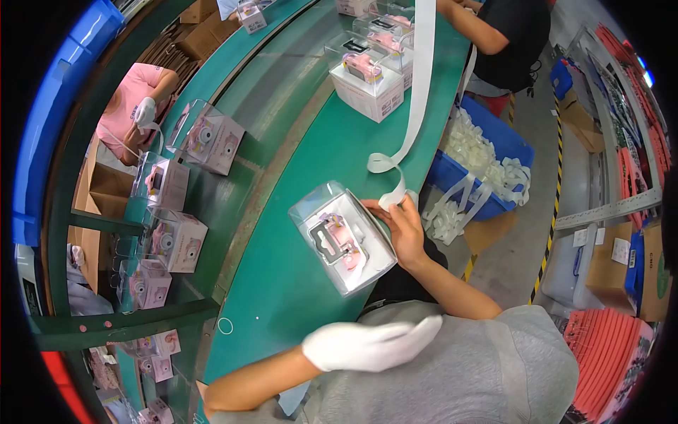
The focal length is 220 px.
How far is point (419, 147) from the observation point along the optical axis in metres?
0.444

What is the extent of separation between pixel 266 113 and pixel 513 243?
1.353 m

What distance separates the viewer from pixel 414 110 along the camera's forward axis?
0.364 metres

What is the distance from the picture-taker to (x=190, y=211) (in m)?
0.556

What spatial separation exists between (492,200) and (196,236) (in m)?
1.093

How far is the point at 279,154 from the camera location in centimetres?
50.8

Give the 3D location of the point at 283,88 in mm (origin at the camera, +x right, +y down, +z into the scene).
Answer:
(-206, -426, 588)

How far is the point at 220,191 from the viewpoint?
528mm

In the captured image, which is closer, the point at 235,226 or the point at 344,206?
the point at 344,206

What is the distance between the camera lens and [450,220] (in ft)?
3.597

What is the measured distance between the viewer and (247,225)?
1.611 feet

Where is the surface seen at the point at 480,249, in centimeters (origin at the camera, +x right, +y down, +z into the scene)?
(76.1, 16.8, 106.3)

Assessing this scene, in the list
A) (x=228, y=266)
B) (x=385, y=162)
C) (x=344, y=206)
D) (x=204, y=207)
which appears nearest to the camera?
(x=344, y=206)

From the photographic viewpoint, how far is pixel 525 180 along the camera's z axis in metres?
0.756

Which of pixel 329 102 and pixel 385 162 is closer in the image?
pixel 385 162

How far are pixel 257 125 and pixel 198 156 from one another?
0.221 m

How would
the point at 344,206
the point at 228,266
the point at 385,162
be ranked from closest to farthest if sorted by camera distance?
1. the point at 344,206
2. the point at 385,162
3. the point at 228,266

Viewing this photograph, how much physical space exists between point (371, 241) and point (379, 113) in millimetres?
298

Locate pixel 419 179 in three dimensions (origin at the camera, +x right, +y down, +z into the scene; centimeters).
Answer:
(15.3, -8.7, 43.7)

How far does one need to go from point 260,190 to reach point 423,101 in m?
0.411

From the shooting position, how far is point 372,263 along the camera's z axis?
1.104 feet

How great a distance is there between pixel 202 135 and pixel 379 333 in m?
0.561

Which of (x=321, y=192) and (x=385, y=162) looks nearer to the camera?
(x=321, y=192)
